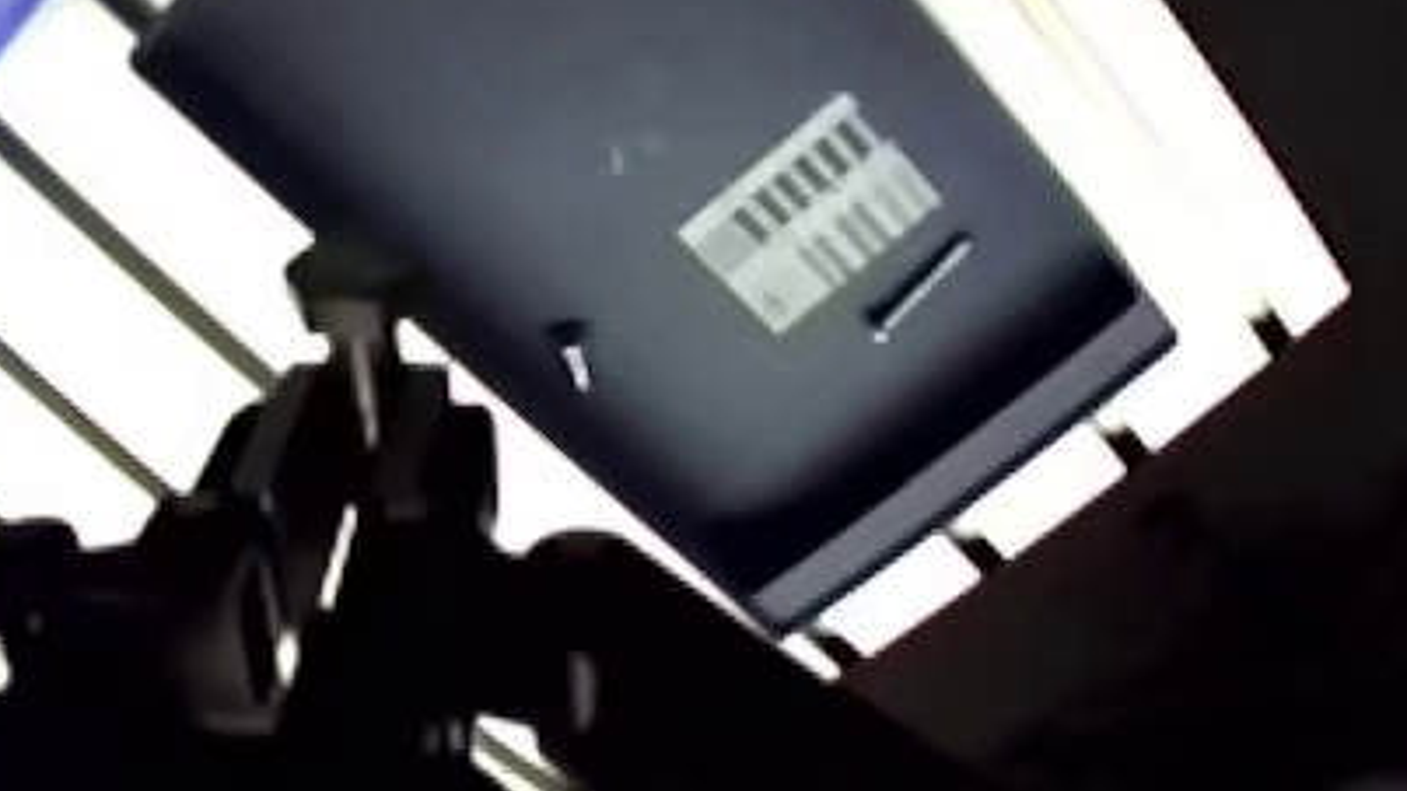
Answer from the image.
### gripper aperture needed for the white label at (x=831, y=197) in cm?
5.0

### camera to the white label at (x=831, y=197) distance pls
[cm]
30.2

